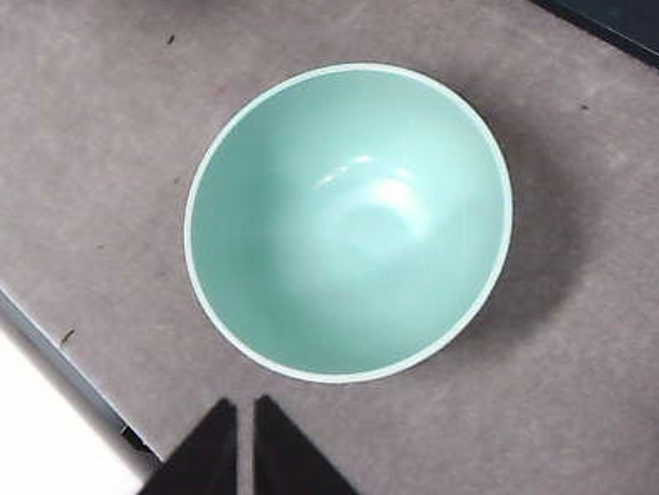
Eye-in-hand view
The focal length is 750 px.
Judging by the image, how wide do you think the bowl is in cm?
Answer:
Roughly 11.4 cm.
